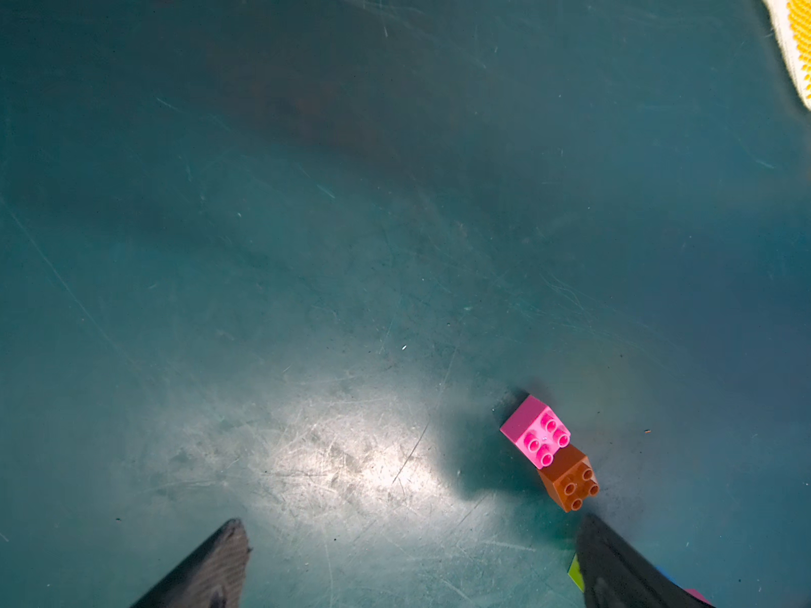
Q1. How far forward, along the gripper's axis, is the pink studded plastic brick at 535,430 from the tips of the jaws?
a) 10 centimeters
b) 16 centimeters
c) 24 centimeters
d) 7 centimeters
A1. a) 10 centimeters

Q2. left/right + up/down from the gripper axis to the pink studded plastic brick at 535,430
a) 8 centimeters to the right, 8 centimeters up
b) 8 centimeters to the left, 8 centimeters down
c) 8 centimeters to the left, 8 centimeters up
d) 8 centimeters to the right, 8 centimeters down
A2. d) 8 centimeters to the right, 8 centimeters down

